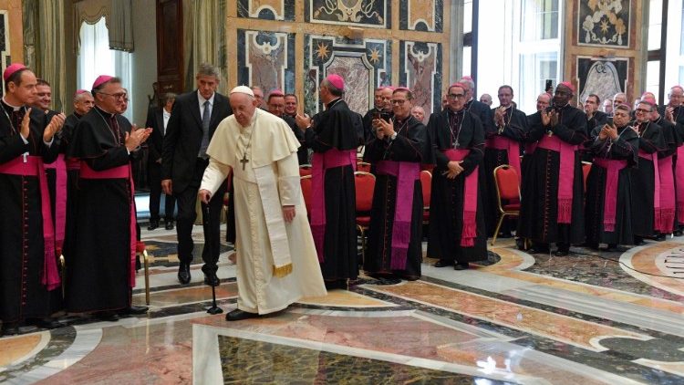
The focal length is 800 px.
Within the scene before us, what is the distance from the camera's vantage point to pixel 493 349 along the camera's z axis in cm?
464

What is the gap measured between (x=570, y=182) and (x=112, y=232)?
490 centimetres

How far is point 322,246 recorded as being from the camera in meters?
6.30

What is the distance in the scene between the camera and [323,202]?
6316 mm

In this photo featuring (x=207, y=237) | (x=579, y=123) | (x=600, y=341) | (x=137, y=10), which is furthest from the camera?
(x=137, y=10)

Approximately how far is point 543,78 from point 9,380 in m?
11.3

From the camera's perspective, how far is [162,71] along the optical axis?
40.4ft

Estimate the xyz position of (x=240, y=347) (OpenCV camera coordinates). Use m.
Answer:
(-0.60, 0.90, 4.68)

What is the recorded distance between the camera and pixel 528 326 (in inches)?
205

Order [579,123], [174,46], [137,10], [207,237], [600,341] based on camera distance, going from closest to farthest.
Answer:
[600,341] → [207,237] → [579,123] → [174,46] → [137,10]

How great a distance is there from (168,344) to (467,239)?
11.0ft

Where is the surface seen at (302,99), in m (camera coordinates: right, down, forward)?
(-0.54, -1.26, 10.89)

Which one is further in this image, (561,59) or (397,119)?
(561,59)

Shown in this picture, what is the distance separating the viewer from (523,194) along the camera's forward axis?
8.49 metres

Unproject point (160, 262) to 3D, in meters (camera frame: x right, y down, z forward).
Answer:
(-1.72, 0.66, 7.59)

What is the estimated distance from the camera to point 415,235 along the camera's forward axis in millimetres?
6766

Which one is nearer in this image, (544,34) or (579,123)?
(579,123)

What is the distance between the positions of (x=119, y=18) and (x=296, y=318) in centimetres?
1108

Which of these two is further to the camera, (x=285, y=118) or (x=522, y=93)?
(x=522, y=93)

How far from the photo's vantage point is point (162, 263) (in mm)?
7535

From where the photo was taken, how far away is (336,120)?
6.11 m

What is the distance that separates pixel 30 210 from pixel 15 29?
181 inches

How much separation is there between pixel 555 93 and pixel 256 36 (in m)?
4.20
